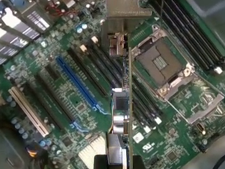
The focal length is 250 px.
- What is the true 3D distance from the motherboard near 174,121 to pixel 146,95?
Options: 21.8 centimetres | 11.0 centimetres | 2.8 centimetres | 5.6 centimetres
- 5.6 centimetres
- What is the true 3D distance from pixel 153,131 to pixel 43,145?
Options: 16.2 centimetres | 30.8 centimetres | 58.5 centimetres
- 16.2 centimetres
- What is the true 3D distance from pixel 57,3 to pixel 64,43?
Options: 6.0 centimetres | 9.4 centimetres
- 6.0 centimetres
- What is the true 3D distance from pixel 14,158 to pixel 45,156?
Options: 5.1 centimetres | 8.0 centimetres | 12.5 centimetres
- 5.1 centimetres
